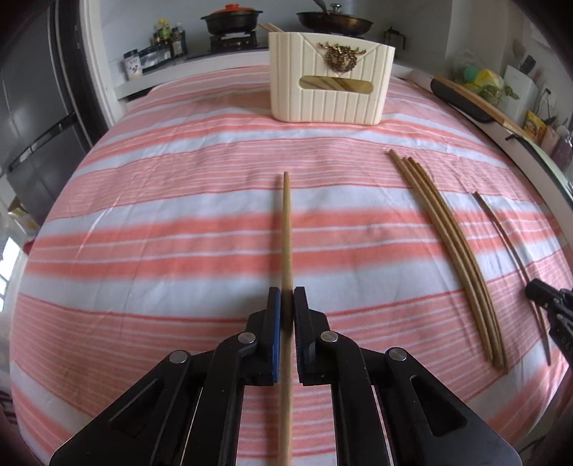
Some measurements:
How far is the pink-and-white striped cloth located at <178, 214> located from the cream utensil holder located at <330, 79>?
230 mm
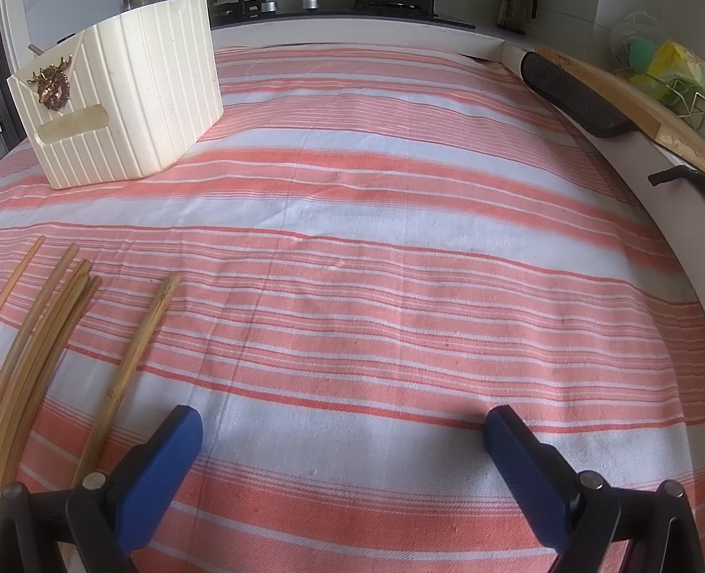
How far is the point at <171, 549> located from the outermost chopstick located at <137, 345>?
82 mm
